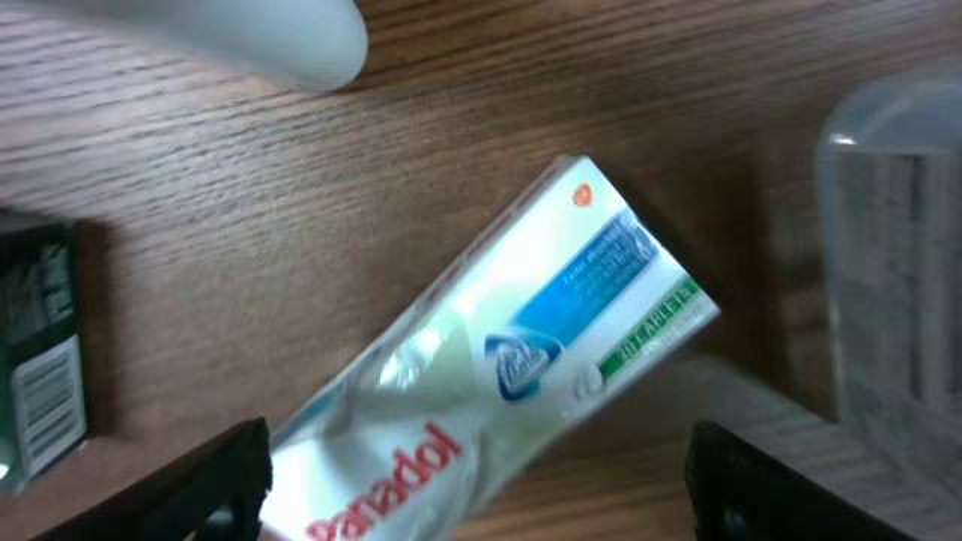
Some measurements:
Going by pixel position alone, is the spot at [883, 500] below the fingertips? Yes.
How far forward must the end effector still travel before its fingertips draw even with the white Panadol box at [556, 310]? It's 2.4 cm.
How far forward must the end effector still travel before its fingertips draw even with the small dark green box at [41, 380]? It's 2.4 cm.
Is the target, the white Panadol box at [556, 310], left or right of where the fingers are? That's right.
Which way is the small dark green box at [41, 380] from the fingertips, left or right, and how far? 10.8 cm to the left or so.
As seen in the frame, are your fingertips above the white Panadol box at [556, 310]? No.
